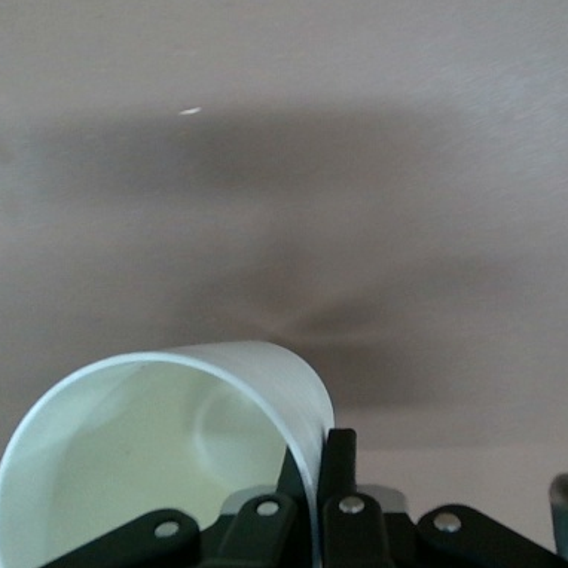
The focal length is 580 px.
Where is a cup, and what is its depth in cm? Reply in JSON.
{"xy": [180, 428], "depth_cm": 19.6}
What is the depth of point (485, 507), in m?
0.231
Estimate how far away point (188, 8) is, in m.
0.202
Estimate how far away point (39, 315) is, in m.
0.226
